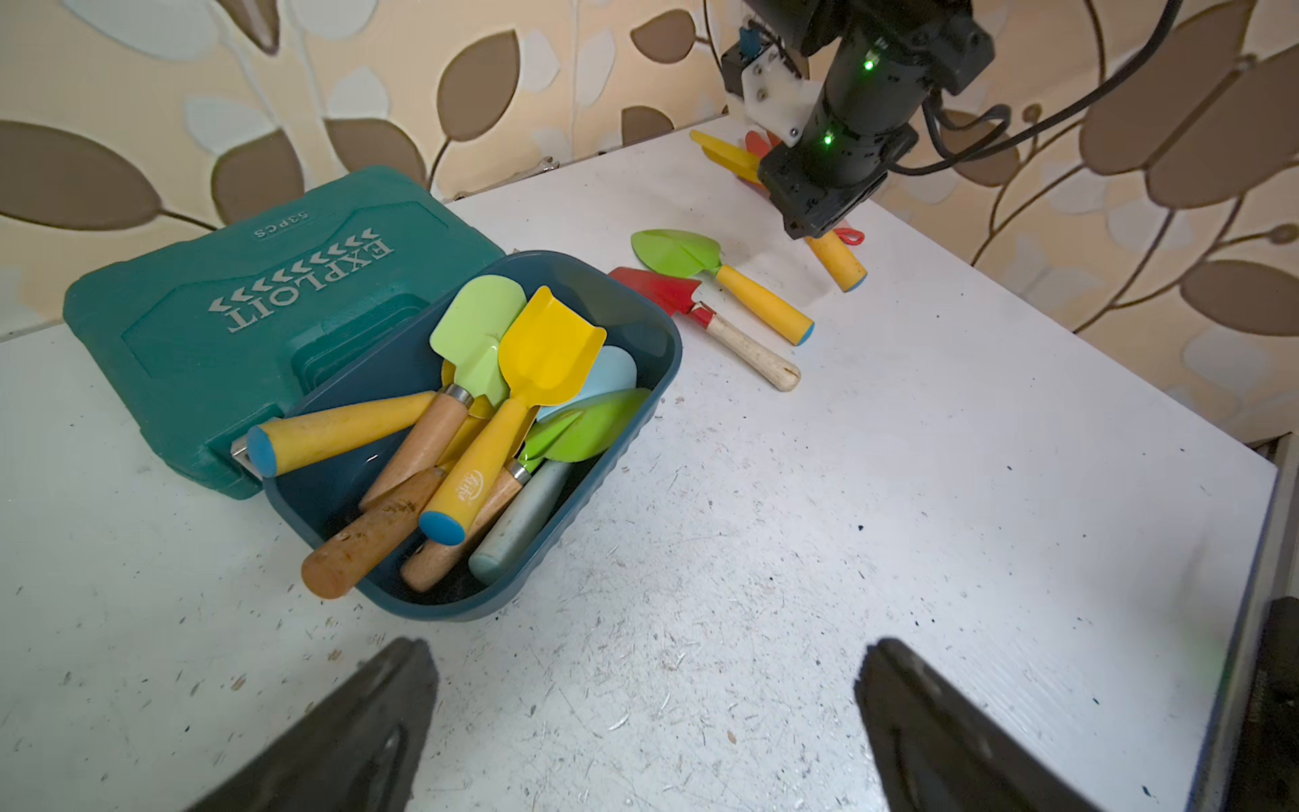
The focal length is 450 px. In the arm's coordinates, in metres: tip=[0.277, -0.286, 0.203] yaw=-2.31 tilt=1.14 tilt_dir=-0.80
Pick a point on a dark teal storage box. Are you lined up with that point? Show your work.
Dark teal storage box: at (313, 494)
Spot straight below the gripper: (603, 738)
Gap right in the image ≈ -0.177 m
Gap up in the image ≈ 0.105 m
Image right, in the arm's axes = (cos(yaw), sin(yaw)) = (cos(-2.31), sin(-2.31)) = (-0.674, -0.739)
Image up, in the arm's axes = (-sin(yaw), cos(yaw)) = (0.739, -0.674)
Move = gap right * image right + gap up * image up = -0.177 * (-0.674, -0.739) + 0.105 * (0.739, -0.674) = (0.197, 0.060) m
Goal = tip + move = (0.277, -0.286) + (0.197, 0.060) = (0.474, -0.226) m
Distance to move = sqrt(0.197^2 + 0.060^2) = 0.206 m
Lined up (within 0.02 m)? 0.206 >= 0.02, so no
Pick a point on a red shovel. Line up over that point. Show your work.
Red shovel: at (670, 291)
Spot straight below the gripper: (603, 738)
Gap right in the image ≈ 0.041 m
Gap up in the image ≈ 0.315 m
Image right, in the arm's axes = (cos(yaw), sin(yaw)) = (cos(-2.31), sin(-2.31)) = (-0.674, -0.739)
Image up, in the arm's axes = (-sin(yaw), cos(yaw)) = (0.739, -0.674)
Move = gap right * image right + gap up * image up = 0.041 * (-0.674, -0.739) + 0.315 * (0.739, -0.674) = (0.205, -0.243) m
Goal = tip + move = (0.277, -0.286) + (0.205, -0.243) = (0.482, -0.529) m
Distance to move = sqrt(0.205^2 + (-0.243)^2) = 0.318 m
Lined up before moving (within 0.02 m)? 0.318 >= 0.02, so no
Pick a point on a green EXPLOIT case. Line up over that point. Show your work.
Green EXPLOIT case: at (218, 325)
Spot straight below the gripper: (603, 738)
Gap right in the image ≈ -0.267 m
Gap up in the image ≈ 0.203 m
Image right, in the arm's axes = (cos(yaw), sin(yaw)) = (cos(-2.31), sin(-2.31)) = (-0.674, -0.739)
Image up, in the arm's axes = (-sin(yaw), cos(yaw)) = (0.739, -0.674)
Move = gap right * image right + gap up * image up = -0.267 * (-0.674, -0.739) + 0.203 * (0.739, -0.674) = (0.330, 0.060) m
Goal = tip + move = (0.277, -0.286) + (0.330, 0.060) = (0.607, -0.226) m
Distance to move = sqrt(0.330^2 + 0.060^2) = 0.335 m
Lined up before moving (within 0.02 m)? 0.335 >= 0.02, so no
